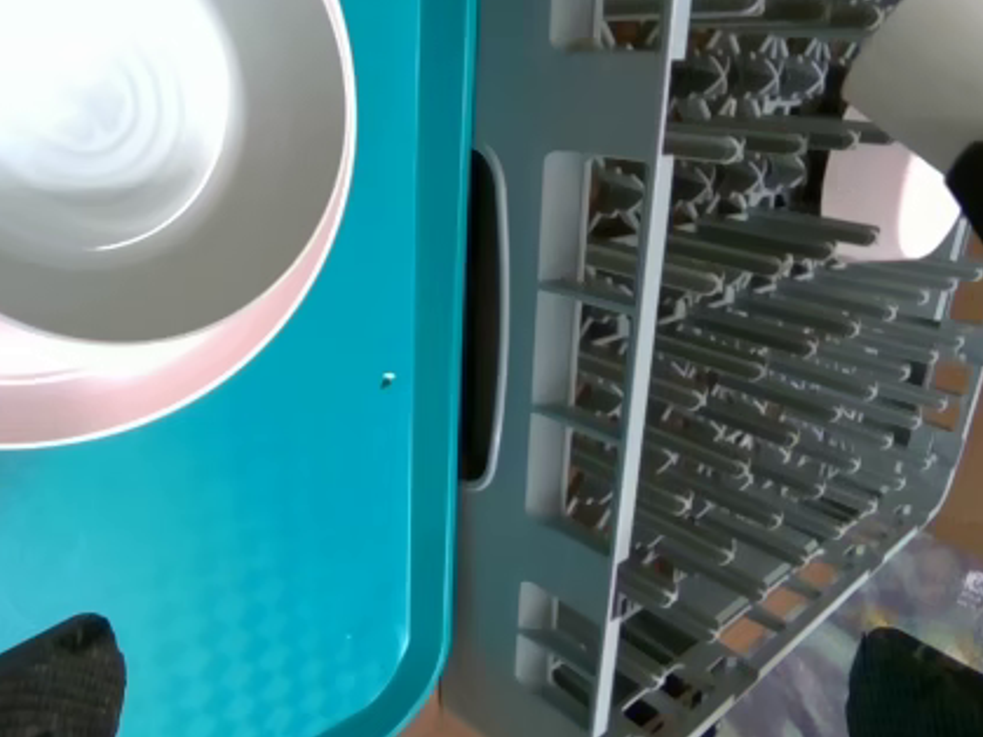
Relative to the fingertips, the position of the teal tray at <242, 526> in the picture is higher.
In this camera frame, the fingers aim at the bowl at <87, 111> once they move up.
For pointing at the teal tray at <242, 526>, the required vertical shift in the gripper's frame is down.
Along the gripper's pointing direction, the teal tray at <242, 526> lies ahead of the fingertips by 6.8 in.
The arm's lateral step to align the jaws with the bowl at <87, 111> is 4.4 in left.
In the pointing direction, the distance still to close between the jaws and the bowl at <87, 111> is 6.2 in.
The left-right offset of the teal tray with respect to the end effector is 3.8 in left.
